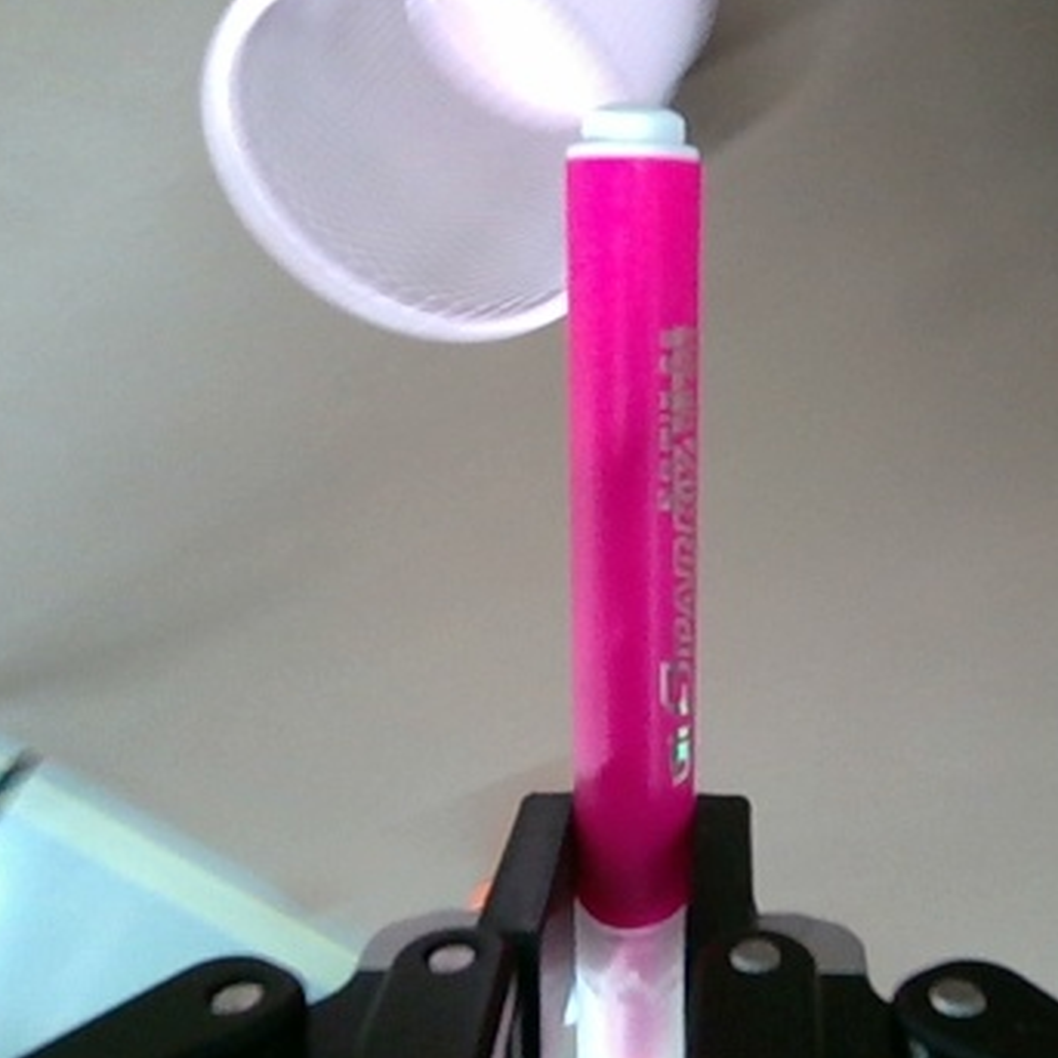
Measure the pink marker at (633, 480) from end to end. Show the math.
True span ≈ 9.7 cm
Endpoints: (633, 109), (633, 926)
Apparent span = 926 - 109 = 817 px
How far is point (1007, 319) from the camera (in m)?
0.352
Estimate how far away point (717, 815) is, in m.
0.152
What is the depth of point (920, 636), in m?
0.458
